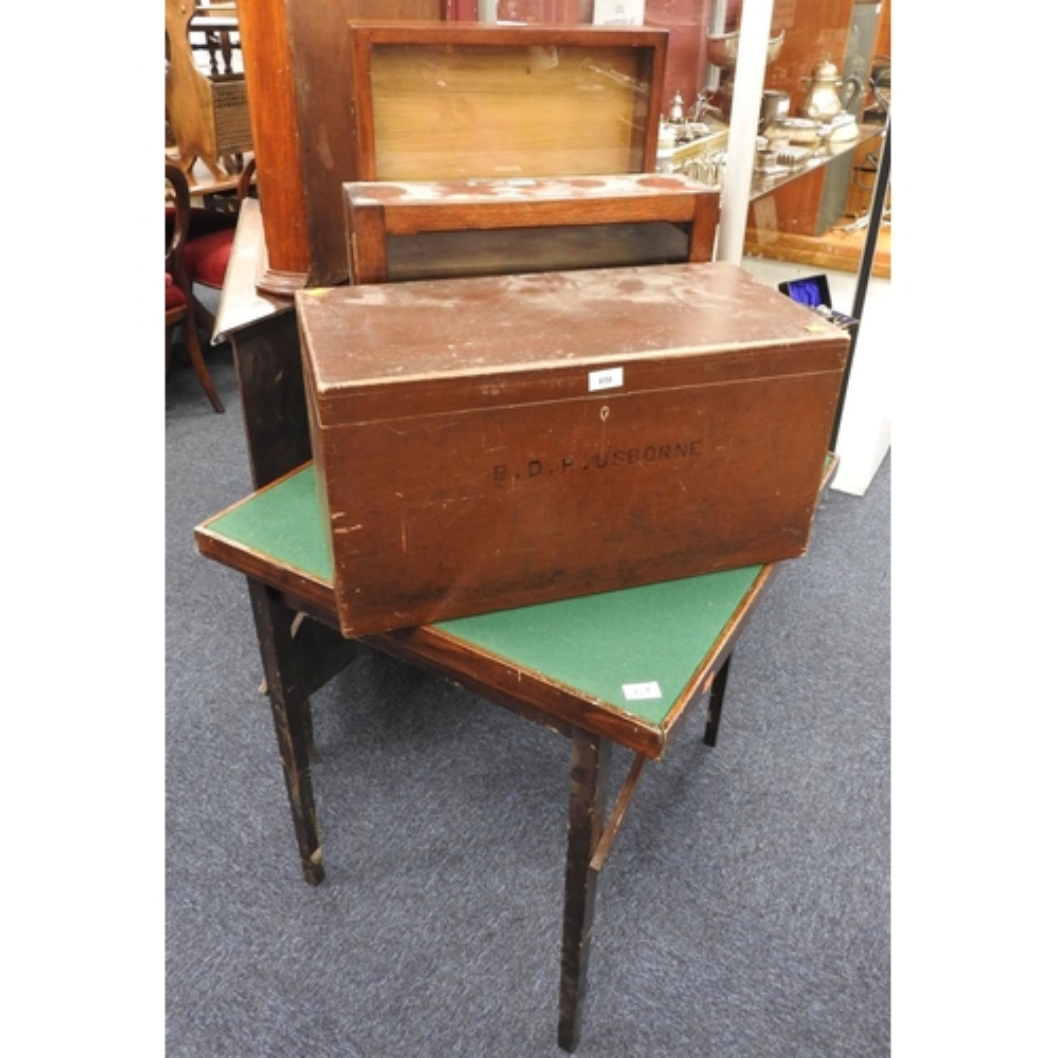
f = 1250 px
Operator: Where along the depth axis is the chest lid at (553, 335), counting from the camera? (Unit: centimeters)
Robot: Estimated at 179.8 centimeters.
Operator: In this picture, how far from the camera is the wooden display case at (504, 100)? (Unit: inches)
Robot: It's about 90.1 inches away.
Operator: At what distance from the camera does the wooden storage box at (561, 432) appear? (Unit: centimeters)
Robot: The wooden storage box at (561, 432) sits about 177.2 centimeters away.
